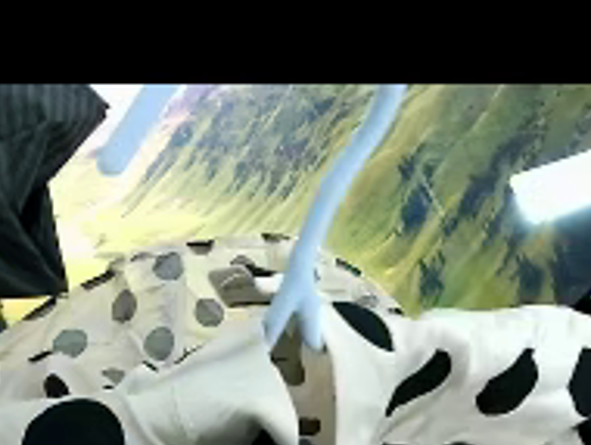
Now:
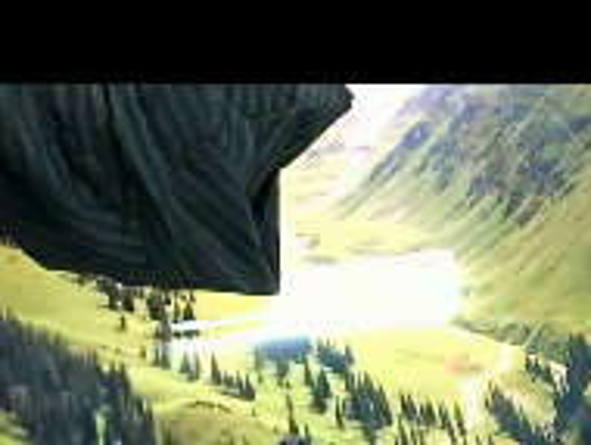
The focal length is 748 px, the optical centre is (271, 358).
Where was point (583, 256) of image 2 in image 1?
[339, 217]
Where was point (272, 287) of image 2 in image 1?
[57, 286]
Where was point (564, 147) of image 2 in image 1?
[313, 127]
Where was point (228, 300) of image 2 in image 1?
[24, 303]
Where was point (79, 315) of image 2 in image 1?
out of view
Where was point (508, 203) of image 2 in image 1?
[270, 182]
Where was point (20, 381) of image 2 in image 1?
out of view
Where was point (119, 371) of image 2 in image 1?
out of view
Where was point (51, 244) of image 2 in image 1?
out of view
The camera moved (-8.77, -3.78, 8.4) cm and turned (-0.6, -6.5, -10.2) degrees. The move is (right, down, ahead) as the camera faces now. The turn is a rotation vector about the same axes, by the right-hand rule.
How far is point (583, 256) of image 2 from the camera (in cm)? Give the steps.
Match in image 1: (339, 217)
Lens distortion: small
With the camera's turn undone = (339, 217) rotated by (0.6, 6.5, 10.2) degrees = (451, 228)
Shift in x = 451 − 583 = -132 px
Pixels from centre = 451 − 271 = 180 px
Depth = (focal length × move right − pixels from centre × move ahead) ÷ shift = (748 × (-8.77) − 180 × 8.4) ÷ (-132) = (-6559.96 − 1512) ÷ (-132) = -8071.96 ÷ (-132) = 61.2 cm
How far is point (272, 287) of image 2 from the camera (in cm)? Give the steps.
Match in image 1: (57, 286)
Lens distortion: small
With the camera's turn undone = (57, 286) rotated by (0.6, 6.5, 10.2) degrees = (162, 251)
Shift in x = 162 − 272 = -110 px
Pixels from centre = 162 − 271 = -109 px
Depth = (focal length × move right − pixels from centre × move ahead) ÷ shift = (748 × (-8.77) − (-109) × 8.4) ÷ (-110) = (-6559.96 − (-915.6)) ÷ (-110) = -5644.36 ÷ (-110) = 51.3 cm
